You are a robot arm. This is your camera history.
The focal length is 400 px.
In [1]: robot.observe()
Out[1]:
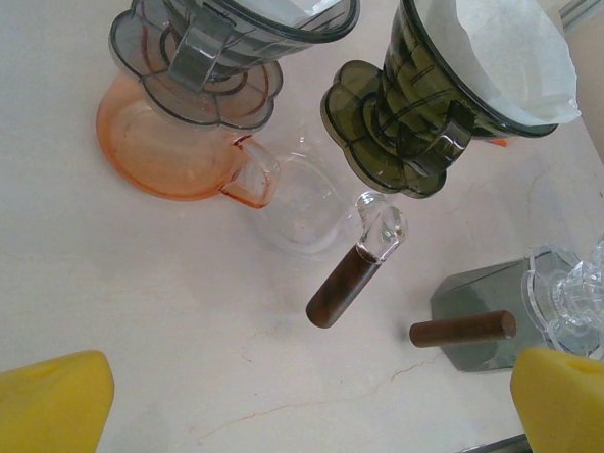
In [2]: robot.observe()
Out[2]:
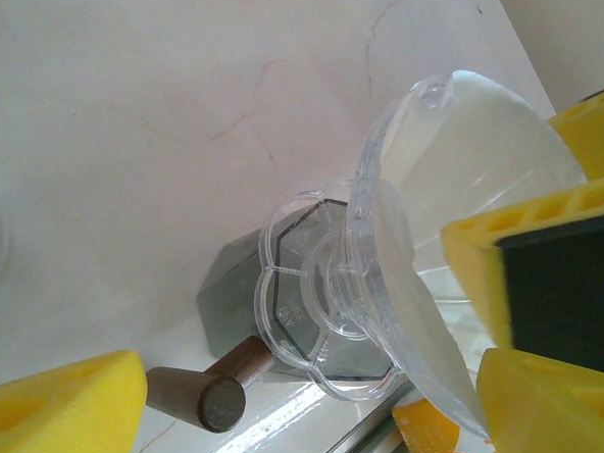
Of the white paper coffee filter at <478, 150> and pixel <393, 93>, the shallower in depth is the white paper coffee filter at <478, 150>.
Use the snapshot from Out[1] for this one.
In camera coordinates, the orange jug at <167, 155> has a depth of 28.5 cm.
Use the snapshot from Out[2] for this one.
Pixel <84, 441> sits 7.2 cm from the camera.
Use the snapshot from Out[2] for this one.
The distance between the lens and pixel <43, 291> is 20.4 cm.
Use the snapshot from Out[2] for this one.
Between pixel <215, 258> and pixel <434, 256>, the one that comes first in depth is pixel <434, 256>.
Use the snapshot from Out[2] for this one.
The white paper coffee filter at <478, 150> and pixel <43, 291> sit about 21.3 cm from each other.
